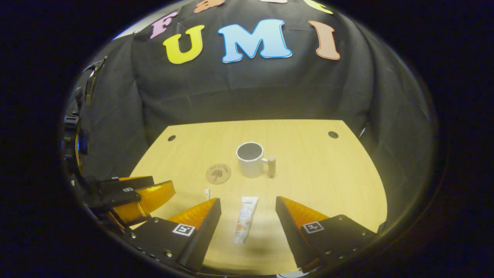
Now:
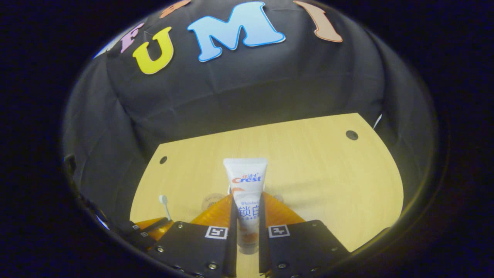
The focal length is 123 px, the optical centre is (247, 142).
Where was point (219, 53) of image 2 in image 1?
[240, 58]
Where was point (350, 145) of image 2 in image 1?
[332, 144]
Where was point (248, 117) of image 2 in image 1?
[251, 112]
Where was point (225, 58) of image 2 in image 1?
[244, 63]
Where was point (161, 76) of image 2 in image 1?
[186, 67]
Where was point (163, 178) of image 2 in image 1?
[169, 153]
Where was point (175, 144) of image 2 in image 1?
[183, 127]
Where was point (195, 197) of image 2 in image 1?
[199, 167]
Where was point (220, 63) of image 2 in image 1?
[239, 66]
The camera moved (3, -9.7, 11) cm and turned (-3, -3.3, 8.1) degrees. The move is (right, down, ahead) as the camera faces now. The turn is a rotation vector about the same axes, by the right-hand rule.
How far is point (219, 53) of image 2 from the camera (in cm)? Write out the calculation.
Same point in image 1: (240, 58)
Lens distortion: too large to triangulate
Depth: about 34.3 cm
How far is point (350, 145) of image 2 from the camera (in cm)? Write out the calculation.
Same point in image 1: (332, 144)
Lens distortion: too large to triangulate
Depth: about 33.9 cm
